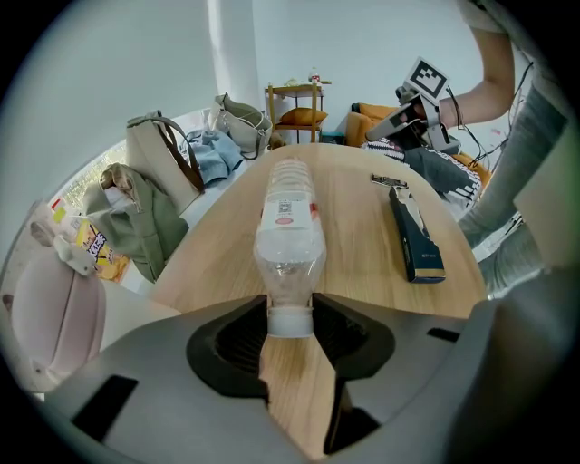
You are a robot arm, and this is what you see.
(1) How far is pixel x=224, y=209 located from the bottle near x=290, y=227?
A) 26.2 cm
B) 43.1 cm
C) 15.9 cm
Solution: C
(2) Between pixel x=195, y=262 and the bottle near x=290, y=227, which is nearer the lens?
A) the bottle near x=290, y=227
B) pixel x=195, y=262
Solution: A
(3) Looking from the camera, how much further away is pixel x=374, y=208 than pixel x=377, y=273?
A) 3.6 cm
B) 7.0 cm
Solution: B
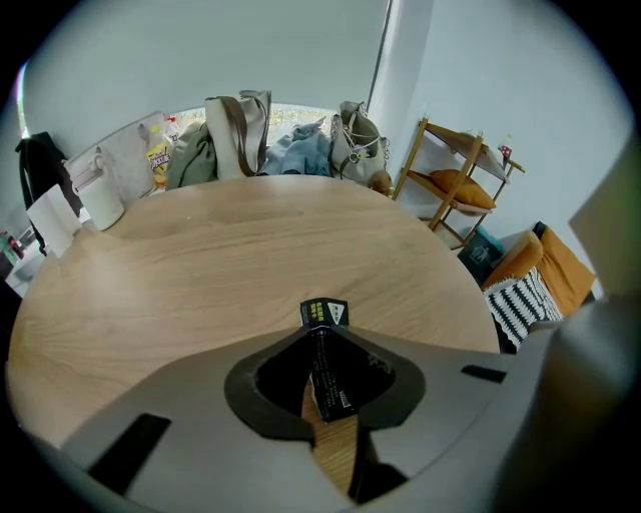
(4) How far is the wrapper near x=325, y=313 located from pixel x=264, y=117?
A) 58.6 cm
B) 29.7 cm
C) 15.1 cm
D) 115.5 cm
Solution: A
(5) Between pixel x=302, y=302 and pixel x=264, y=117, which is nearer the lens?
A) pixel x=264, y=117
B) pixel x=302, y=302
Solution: B
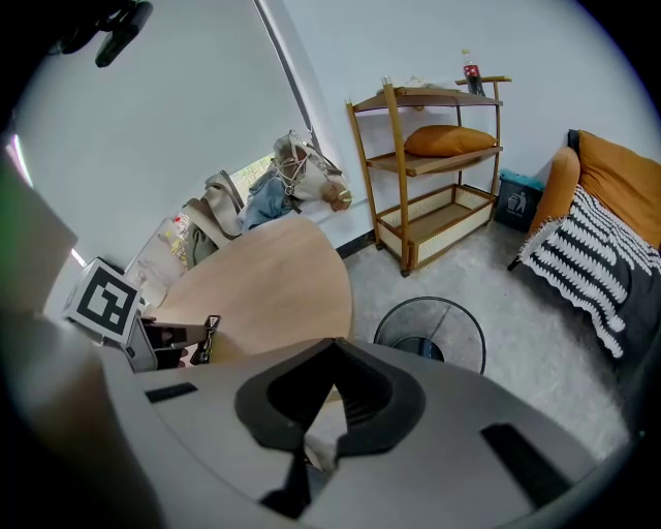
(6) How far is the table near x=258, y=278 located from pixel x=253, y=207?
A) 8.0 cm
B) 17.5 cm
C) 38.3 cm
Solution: C
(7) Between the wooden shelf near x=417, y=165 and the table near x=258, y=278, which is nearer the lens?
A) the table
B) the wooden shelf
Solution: A
